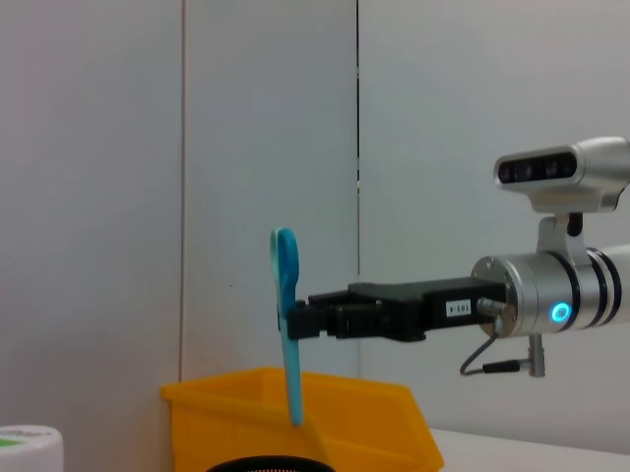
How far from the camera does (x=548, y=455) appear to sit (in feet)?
2.435

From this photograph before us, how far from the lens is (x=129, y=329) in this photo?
52.7cm

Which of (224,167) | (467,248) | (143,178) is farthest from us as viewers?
(467,248)

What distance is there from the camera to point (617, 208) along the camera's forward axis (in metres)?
0.782

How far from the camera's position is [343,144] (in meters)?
0.897

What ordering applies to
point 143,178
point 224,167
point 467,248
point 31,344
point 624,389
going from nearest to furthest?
point 31,344 < point 143,178 < point 224,167 < point 624,389 < point 467,248

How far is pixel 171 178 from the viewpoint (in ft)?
1.896

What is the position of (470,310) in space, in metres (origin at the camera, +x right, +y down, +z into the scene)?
(0.104, 0.046, 0.385)

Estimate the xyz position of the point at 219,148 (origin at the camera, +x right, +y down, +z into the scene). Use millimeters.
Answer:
(-95, -96, 641)

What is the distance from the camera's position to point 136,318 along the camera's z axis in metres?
0.534

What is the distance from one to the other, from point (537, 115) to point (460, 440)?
0.456 meters

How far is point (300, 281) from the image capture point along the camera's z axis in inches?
30.81

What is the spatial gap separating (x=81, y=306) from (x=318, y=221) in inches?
15.92

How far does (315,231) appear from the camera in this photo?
82.0 centimetres

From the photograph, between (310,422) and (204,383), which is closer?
(310,422)

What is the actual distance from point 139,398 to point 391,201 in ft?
1.689

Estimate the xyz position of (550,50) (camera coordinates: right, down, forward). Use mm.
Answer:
(331, -257, 825)

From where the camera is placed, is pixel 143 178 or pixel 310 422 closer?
pixel 310 422

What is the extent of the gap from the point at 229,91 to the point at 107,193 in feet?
0.694

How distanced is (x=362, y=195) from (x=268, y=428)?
0.526m

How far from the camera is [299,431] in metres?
0.457

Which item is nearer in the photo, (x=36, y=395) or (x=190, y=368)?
(x=36, y=395)

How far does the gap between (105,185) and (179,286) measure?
12.7 cm
